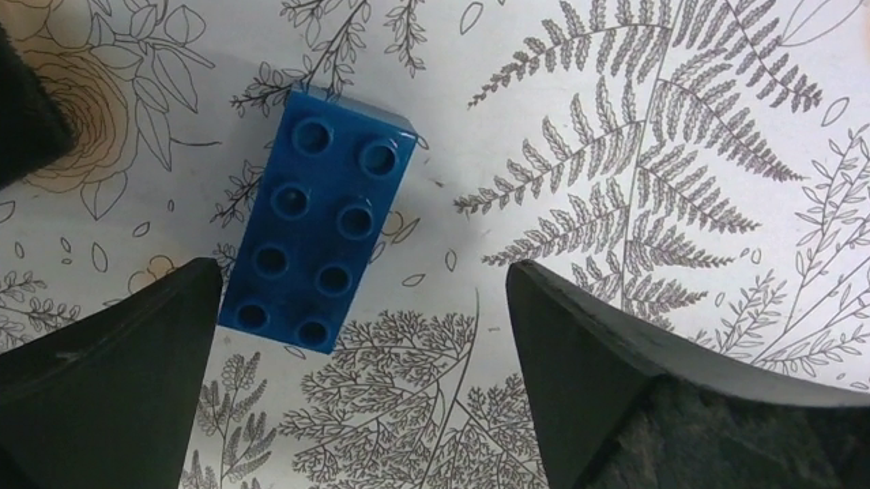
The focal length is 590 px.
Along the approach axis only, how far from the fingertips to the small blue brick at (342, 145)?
Counting only the direction the gripper points, the small blue brick is ahead of the jaw tips by 0.017 meters.
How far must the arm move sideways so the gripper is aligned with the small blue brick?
Compared with the fingertips, the small blue brick sits off to the side by 0.005 meters to the left.
